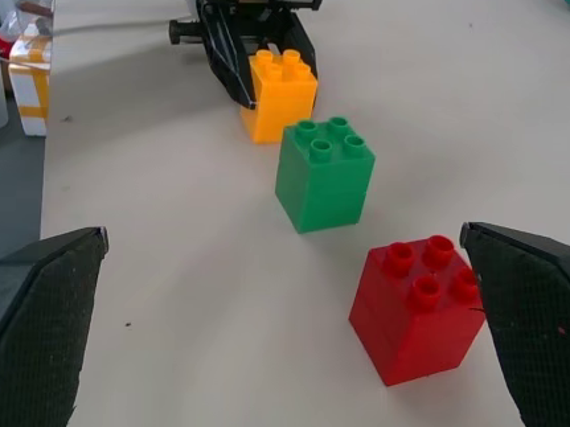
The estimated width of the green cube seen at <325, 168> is 4.6 cm.
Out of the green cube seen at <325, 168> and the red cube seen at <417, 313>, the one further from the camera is the green cube.
